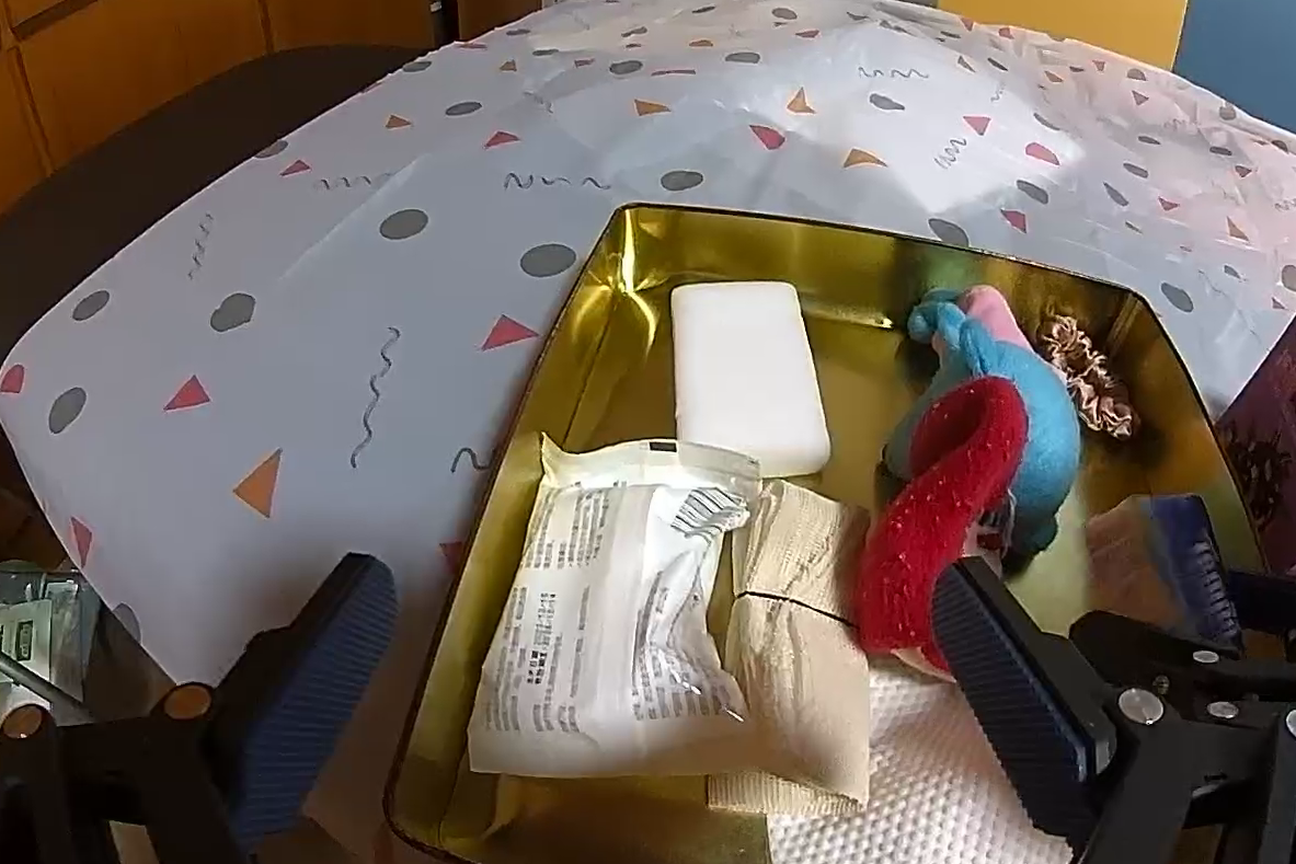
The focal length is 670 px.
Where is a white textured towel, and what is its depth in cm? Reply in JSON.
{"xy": [920, 805], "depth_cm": 15.0}
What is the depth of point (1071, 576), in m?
0.22
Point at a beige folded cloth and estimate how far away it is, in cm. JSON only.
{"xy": [800, 641], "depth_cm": 17.6}
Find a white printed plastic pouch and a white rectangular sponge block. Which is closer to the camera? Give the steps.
White printed plastic pouch: at (614, 619), depth: about 18.0 cm
White rectangular sponge block: at (745, 372), depth: about 26.7 cm
Comparison: 18.0 < 26.7
Closer: white printed plastic pouch
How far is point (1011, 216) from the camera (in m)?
0.43
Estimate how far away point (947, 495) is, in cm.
17.4
